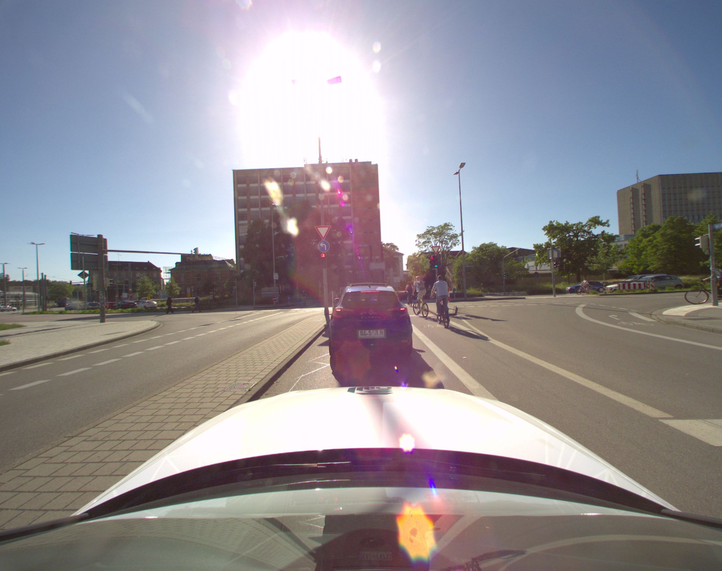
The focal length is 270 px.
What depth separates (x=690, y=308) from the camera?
37.4 ft

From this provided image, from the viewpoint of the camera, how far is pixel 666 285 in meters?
22.5

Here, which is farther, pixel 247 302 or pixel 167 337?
pixel 247 302

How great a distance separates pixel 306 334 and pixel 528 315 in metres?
10.1

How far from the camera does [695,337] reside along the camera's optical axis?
7.03 meters

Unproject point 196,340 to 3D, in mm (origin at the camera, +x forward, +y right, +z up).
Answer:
(8675, -5449, -1803)

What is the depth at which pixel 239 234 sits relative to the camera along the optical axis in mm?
79696

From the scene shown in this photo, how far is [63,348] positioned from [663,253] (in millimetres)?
71343

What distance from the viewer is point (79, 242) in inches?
729

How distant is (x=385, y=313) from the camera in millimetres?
5443

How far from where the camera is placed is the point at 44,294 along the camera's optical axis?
4934 centimetres

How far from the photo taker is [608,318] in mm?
10693

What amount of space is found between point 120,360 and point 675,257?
69.0 meters

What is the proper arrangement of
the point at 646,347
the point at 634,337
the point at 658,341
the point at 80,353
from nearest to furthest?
the point at 646,347, the point at 658,341, the point at 634,337, the point at 80,353

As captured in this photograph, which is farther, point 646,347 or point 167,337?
point 167,337

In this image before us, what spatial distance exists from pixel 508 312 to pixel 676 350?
25.5 feet

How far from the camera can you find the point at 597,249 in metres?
40.5

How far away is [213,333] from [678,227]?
228ft

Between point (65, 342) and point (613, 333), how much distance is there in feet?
59.8

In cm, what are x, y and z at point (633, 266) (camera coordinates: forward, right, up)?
(4590, 4540, 283)

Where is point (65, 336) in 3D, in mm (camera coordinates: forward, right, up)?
(12031, -13391, -2325)

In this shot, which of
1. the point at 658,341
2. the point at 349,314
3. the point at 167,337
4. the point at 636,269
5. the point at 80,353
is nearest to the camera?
the point at 349,314

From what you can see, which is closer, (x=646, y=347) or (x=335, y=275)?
(x=646, y=347)
